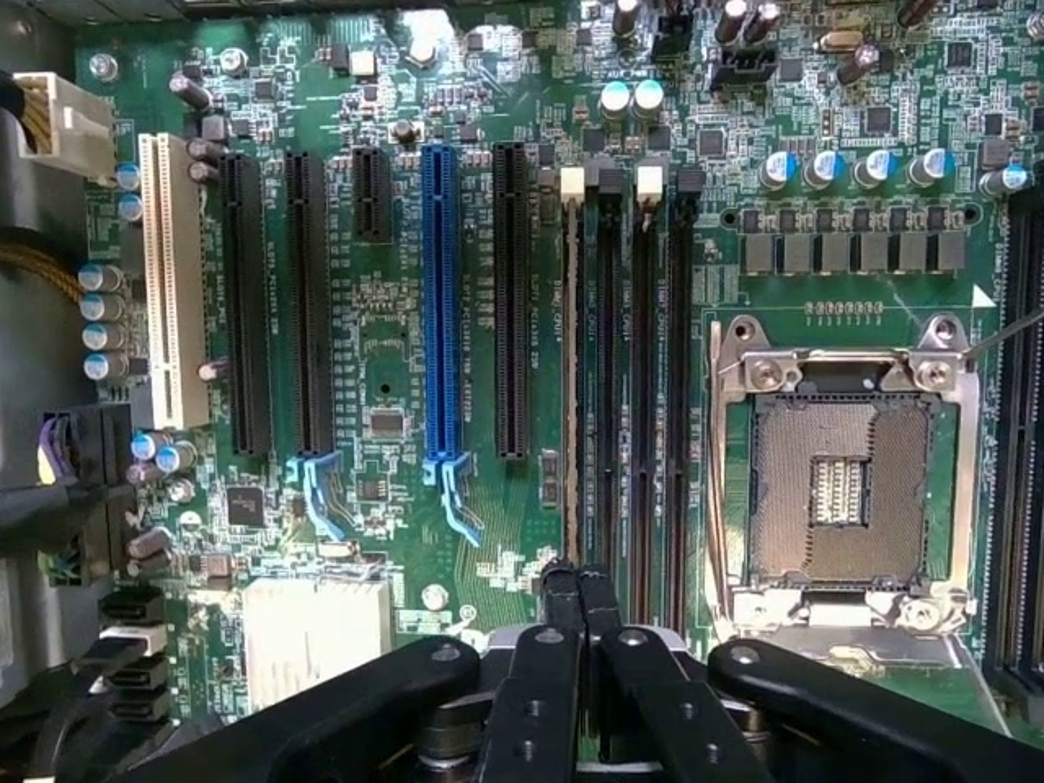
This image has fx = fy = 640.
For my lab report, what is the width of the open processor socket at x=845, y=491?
7.5 cm
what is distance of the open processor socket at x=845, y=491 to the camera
18.7 cm
